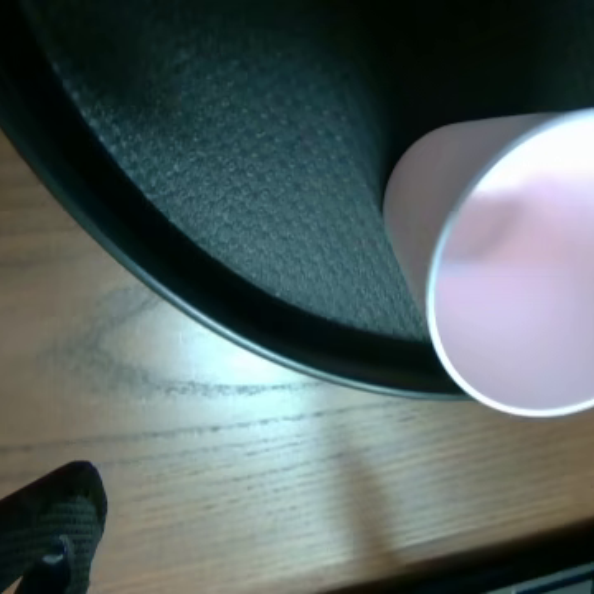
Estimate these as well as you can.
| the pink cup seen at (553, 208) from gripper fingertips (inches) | 5.0 |
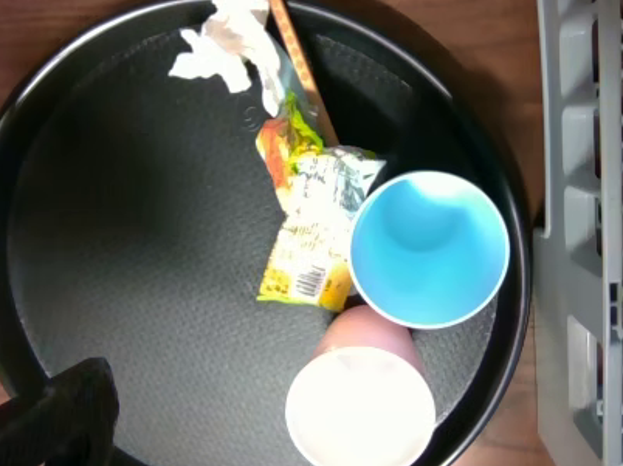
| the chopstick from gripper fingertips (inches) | 9.3 |
